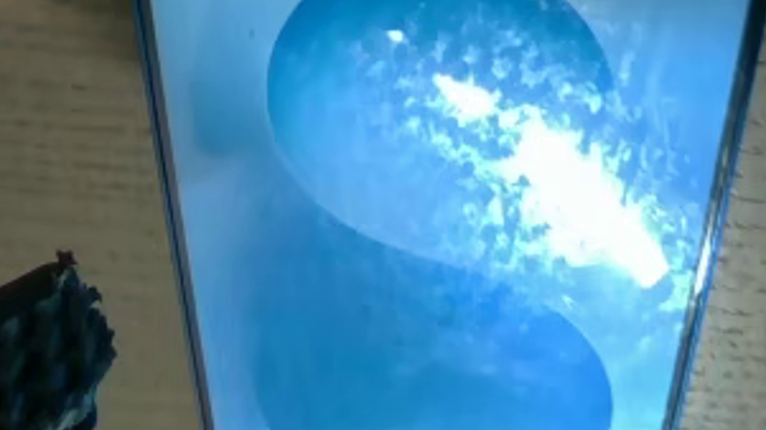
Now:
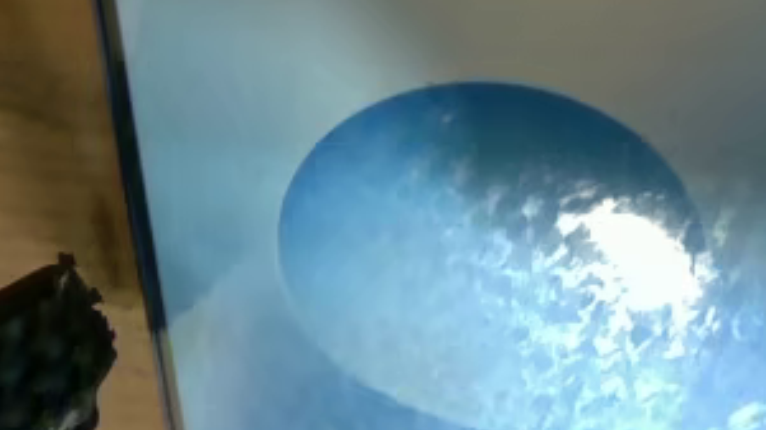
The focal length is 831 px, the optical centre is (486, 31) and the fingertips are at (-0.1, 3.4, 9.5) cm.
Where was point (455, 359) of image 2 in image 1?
[415, 195]
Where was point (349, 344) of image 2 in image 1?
[327, 184]
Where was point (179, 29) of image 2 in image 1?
out of view
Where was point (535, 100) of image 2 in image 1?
out of view
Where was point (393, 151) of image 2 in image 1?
[358, 9]
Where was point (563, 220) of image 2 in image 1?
[497, 66]
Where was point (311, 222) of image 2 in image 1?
[293, 76]
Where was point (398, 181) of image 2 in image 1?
[363, 36]
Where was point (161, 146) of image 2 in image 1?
[170, 13]
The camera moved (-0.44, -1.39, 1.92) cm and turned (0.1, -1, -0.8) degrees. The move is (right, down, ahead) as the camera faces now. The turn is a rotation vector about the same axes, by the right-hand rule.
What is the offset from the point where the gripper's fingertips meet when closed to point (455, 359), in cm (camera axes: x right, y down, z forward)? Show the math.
In image 1: (415, 195)
Lens distortion: small
With the camera's turn undone = (415, 195) rotated by (-0.1, 1, 0.8) degrees = (427, 195)
Shift in y = 195 - 359 = -164 px
Pixels from centre = 195 - 31 = 164 px
Depth = (focal length * move down - pixels from centre * move ahead) / shift = (831 * (-1.39) - 164 * 1.92) / (-164) = (-1155.09 - 314.88) / (-164) = -1469.97 / (-164) = 9.0 cm
Right of the camera = (x - centre x) * depth / focal length = (455 - 486) * 9.0 / 831 = -0.3 cm
Down from the camera = (y - centre y) * depth / focal length = (359 - 31) * 9.0 / 831 = 3.6 cm
Offset = (right, down, depth) - fingertips = (-0.3, 3.6, 9.0) - (-0.1, 3.4, 9.5) = (-0.2, 0.2, -0.5) cm
If I closed now, would that point be between the fingertips? yes
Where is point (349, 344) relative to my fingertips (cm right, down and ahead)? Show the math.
In image 1: (327, 184)
Lens distortion: small
With the camera's turn undone = (327, 184) rotated by (-0.1, 1, 0.8) degrees = (340, 183)
Shift in y = 183 - 344 = -161 px
Pixels from centre = 183 - 31 = 152 px
Depth = (focal length * move down - pixels from centre * move ahead) / shift = (831 * (-1.39) - 152 * 1.92) / (-161) = (-1155.09 - 291.84) / (-161) = -1446.93 / (-161) = 9.0 cm
Right of the camera = (x - centre x) * depth / focal length = (349 - 486) * 9.0 / 831 = -1.5 cm
Down from the camera = (y - centre y) * depth / focal length = (344 - 31) * 9.0 / 831 = 3.4 cm
Offset = (right, down, depth) - fingertips = (-1.5, 3.4, 9.0) - (-0.1, 3.4, 9.5) = (-1.4, 0.0, -0.5) cm
If I closed now, would that point be between the fingertips? yes
